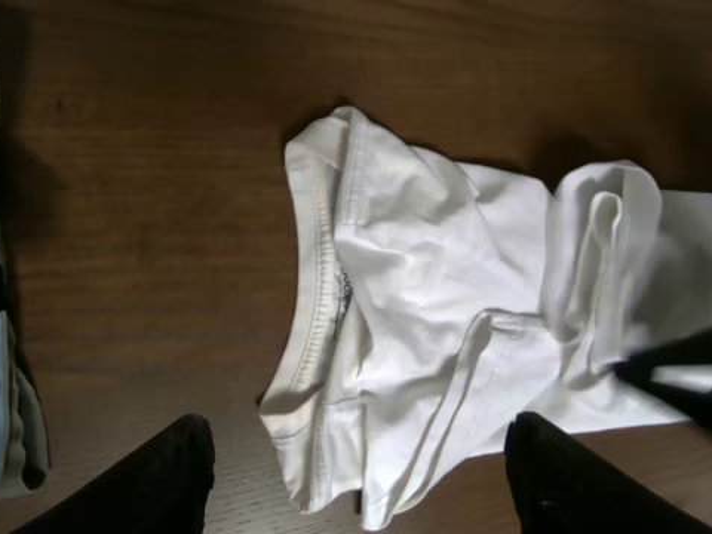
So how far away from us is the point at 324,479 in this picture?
~27.8 centimetres
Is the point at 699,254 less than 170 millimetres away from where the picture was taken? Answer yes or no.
no
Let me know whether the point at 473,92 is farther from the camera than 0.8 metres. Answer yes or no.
no
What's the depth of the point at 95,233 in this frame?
~26.6 centimetres
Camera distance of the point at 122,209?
~27.1 centimetres
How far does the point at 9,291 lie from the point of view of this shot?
~25.3 centimetres
